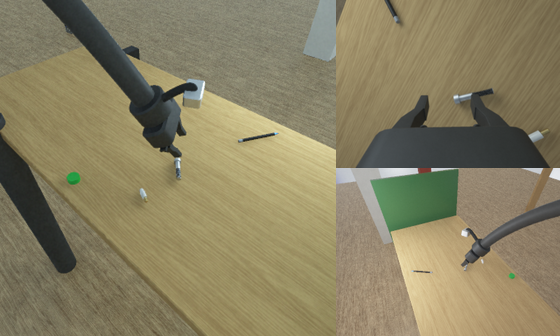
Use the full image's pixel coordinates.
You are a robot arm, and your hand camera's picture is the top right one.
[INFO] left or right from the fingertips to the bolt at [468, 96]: right
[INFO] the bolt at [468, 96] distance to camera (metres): 0.173
